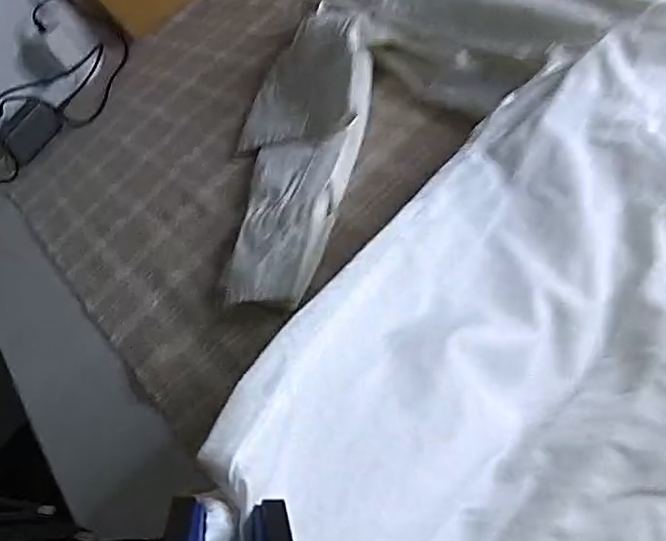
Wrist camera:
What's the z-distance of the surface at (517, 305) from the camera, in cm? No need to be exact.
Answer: It's 21 cm away.
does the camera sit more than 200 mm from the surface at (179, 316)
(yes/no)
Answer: Yes
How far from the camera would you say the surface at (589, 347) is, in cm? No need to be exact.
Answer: Its depth is about 21 cm.
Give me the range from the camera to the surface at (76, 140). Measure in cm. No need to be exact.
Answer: Depth: 53 cm.
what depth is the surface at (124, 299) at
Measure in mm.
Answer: 349 mm, roughly.
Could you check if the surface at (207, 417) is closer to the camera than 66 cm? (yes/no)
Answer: Yes
